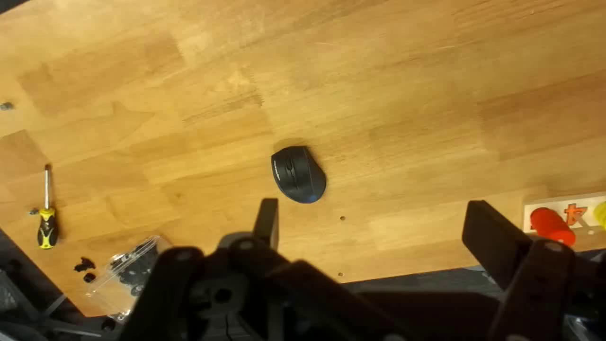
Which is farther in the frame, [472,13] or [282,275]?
[472,13]

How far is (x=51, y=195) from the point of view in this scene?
0.637m

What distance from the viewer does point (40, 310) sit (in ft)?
7.017

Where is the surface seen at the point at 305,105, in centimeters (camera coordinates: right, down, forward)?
(0.2, -9.3, 48.5)

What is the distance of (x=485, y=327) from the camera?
0.083 meters

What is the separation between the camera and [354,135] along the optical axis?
50.0 cm

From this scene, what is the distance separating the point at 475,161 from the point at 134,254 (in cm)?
61.8

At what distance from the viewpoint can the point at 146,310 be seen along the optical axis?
86 millimetres

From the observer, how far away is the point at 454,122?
0.471 metres

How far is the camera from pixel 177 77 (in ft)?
1.598

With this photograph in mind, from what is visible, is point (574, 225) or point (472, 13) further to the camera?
point (574, 225)

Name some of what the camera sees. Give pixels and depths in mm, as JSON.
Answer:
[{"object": "yellow-black screwdriver", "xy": [46, 228], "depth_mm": 654}]

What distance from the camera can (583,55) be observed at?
1.349 feet

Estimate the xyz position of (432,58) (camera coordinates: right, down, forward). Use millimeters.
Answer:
(160, -142, 433)

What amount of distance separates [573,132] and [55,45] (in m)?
0.714

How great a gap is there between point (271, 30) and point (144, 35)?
173mm

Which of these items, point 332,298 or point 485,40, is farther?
point 485,40

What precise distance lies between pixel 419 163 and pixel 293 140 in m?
0.188
